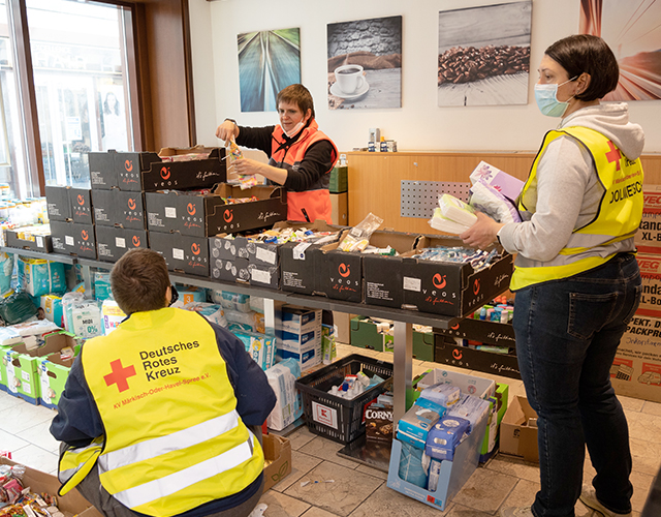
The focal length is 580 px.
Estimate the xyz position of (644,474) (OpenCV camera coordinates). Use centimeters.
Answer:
(145, 99, 267)

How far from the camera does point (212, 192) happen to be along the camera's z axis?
343 centimetres

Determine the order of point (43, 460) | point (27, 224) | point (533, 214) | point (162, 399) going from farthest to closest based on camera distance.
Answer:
point (27, 224), point (43, 460), point (533, 214), point (162, 399)

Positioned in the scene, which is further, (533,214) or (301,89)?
(301,89)

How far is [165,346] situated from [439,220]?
111 cm

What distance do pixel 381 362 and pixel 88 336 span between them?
2013mm

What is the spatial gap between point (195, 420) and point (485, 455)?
1647 mm

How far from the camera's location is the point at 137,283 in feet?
5.66

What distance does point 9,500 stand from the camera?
2.33 metres

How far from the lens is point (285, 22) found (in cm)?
567

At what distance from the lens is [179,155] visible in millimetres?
3521

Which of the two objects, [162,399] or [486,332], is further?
[486,332]

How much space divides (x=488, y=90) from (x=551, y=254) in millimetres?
3133

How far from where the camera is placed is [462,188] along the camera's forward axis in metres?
4.39

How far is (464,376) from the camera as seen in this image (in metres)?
2.97

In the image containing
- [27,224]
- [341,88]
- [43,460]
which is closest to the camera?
[43,460]

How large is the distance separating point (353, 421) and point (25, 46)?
427 centimetres

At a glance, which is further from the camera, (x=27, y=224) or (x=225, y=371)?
(x=27, y=224)

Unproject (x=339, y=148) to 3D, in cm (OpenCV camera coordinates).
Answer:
(8, -106, 558)

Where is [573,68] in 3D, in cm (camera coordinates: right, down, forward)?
(76, -59, 180)

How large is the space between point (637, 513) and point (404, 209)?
288 cm

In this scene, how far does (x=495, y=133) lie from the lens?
4656 mm

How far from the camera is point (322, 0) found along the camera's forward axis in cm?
539
